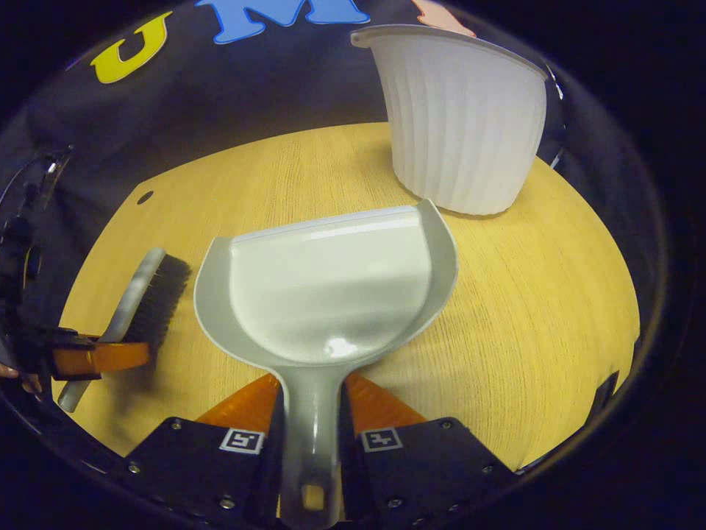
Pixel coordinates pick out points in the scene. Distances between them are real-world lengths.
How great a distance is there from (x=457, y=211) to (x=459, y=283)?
9.7 centimetres

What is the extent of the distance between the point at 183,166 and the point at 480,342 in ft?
2.24

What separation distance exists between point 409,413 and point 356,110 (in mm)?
543

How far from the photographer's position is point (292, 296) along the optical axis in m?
0.17

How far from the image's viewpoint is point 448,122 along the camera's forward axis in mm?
157

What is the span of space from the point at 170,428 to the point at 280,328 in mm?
112

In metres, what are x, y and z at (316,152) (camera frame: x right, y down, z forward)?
(-0.054, -0.217, 0.356)

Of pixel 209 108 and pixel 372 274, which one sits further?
pixel 209 108

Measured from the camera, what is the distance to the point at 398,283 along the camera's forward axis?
0.557 feet

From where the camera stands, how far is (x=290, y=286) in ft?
0.57

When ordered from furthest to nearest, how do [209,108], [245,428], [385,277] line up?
[209,108] > [385,277] > [245,428]

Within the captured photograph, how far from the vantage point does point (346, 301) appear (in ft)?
0.55

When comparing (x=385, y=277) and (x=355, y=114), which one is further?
(x=355, y=114)

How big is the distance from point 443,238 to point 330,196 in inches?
6.68

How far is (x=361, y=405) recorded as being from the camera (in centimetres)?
9.7

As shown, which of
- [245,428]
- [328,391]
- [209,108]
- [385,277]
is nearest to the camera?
[245,428]

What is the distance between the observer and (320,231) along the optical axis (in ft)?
0.62

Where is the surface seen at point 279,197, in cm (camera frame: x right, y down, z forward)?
(-9.6, -10.3, 29.1)

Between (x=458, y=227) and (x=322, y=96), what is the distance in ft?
1.31

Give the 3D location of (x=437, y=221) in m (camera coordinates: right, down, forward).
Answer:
(0.065, -0.036, 0.167)

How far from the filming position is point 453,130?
0.533 feet

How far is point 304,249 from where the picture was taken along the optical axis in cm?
18.6
